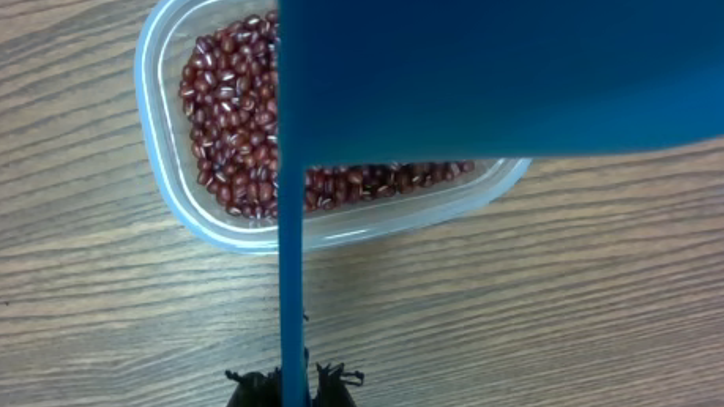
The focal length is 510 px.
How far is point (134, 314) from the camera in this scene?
27.1 cm

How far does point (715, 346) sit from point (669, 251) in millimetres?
62

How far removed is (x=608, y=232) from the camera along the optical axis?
0.299 m

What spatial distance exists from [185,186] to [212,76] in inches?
2.08

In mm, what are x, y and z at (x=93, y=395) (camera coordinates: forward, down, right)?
(271, 108, -151)

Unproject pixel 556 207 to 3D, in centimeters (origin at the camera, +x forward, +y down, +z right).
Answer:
(29.5, 0.2, 10.6)

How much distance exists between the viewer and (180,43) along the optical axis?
8.26 inches

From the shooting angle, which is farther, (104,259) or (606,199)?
(606,199)

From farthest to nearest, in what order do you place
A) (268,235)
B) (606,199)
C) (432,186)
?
(606,199) → (432,186) → (268,235)

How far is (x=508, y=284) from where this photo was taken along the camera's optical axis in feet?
0.966

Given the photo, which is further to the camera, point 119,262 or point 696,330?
point 696,330

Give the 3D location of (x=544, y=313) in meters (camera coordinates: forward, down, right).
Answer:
(0.298, 0.062, 0.102)

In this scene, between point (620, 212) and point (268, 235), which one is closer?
point (268, 235)

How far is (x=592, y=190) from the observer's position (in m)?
0.297

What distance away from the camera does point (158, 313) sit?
10.74 inches

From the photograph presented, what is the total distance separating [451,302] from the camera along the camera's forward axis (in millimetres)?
291

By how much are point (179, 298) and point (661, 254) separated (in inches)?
10.67

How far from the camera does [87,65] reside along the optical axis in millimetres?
261

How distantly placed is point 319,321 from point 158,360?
93 millimetres

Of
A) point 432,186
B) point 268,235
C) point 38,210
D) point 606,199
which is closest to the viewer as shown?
point 268,235

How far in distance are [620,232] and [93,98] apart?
0.299 m

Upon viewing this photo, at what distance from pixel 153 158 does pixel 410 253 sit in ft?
0.486

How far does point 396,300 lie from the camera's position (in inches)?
11.33
